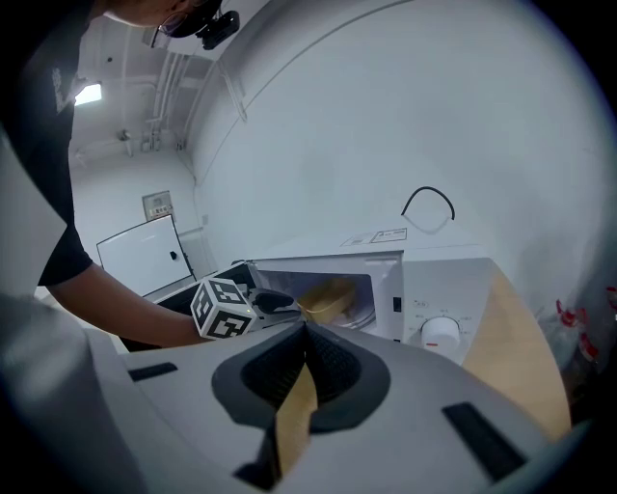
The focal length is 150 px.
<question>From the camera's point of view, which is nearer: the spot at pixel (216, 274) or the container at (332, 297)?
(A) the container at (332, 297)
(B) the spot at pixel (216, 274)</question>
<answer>B</answer>
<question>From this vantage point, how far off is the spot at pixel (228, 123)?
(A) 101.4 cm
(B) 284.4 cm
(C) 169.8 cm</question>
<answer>A</answer>
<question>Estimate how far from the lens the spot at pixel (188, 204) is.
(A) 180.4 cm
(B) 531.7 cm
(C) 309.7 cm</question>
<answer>A</answer>
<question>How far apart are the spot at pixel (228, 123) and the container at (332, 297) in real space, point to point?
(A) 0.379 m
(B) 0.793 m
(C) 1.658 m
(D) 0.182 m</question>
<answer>C</answer>
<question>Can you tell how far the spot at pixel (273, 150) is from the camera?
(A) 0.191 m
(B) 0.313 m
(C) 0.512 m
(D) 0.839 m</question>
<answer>D</answer>
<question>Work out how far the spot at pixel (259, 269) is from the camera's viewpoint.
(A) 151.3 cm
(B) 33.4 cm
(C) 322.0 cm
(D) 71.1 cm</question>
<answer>B</answer>
